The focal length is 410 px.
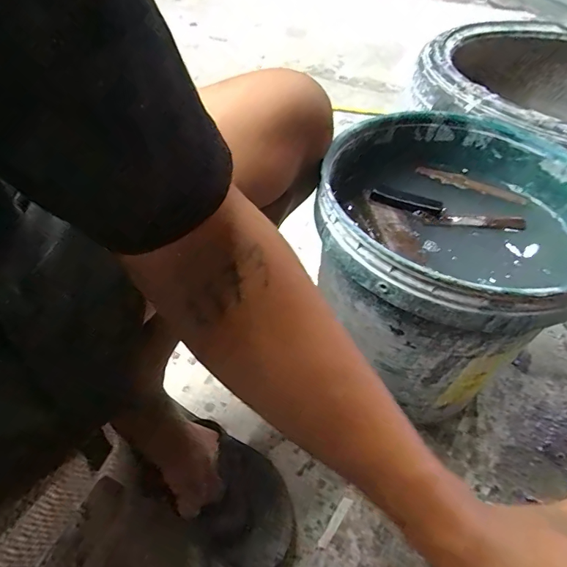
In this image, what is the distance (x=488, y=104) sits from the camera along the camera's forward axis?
72.4 centimetres

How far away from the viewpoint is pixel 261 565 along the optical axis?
18.04 inches

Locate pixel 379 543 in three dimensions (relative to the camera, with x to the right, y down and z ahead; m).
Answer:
(0.116, 0.313, 0.499)

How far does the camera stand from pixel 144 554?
47.4 centimetres

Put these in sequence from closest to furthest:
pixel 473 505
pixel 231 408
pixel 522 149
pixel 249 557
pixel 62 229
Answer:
pixel 473 505, pixel 62 229, pixel 249 557, pixel 522 149, pixel 231 408

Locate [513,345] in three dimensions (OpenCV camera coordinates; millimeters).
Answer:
(232, 63, 419)

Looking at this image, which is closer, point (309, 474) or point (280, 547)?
point (280, 547)

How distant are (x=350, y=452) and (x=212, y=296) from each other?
0.115 metres

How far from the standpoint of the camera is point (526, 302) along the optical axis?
0.341 meters

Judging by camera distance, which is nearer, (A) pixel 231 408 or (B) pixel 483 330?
(B) pixel 483 330

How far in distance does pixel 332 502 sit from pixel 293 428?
0.345 meters

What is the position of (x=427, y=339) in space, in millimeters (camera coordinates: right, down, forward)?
(142, 55, 409)

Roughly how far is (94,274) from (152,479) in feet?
0.825

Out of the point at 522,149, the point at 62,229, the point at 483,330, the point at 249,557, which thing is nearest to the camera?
the point at 62,229

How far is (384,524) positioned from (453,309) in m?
0.317

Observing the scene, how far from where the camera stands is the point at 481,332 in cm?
37.8

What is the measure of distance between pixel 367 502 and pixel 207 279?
442mm

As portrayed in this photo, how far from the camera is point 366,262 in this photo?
1.235 ft

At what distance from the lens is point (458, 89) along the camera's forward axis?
2.463ft

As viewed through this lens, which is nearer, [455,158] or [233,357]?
[233,357]

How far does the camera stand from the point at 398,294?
0.370 m

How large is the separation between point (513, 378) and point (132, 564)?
1.945 ft

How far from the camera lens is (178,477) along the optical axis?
462 mm
